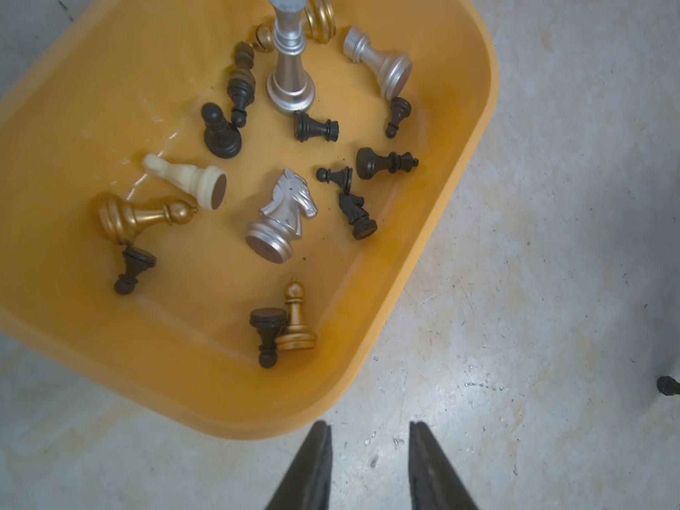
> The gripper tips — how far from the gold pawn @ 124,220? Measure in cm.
15.2
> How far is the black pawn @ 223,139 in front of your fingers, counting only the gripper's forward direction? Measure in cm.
12.1
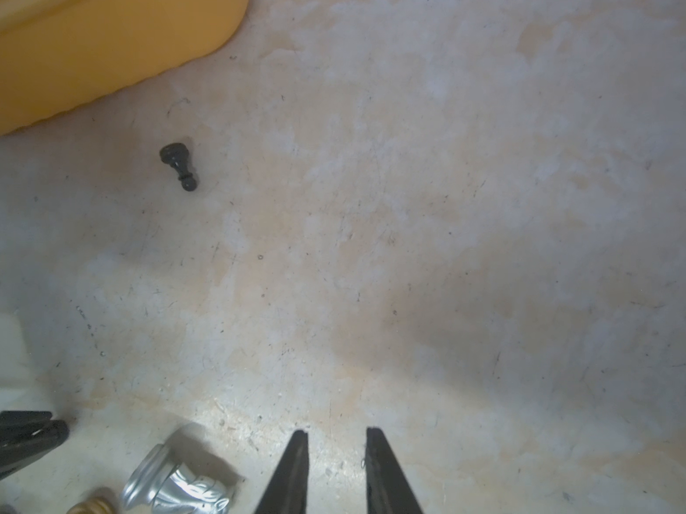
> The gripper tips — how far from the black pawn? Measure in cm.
16.0
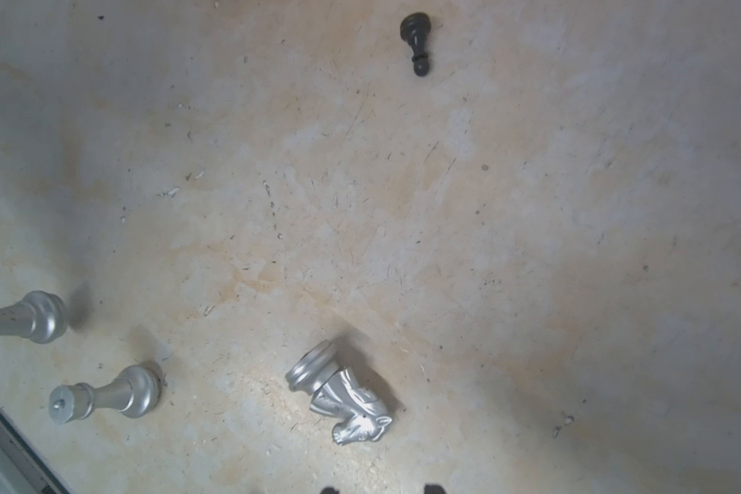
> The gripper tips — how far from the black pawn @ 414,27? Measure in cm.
18.6
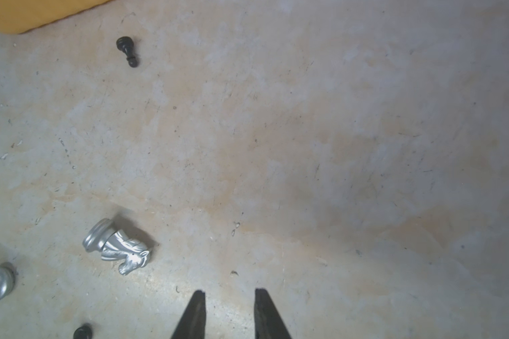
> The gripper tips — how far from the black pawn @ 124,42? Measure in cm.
21.5
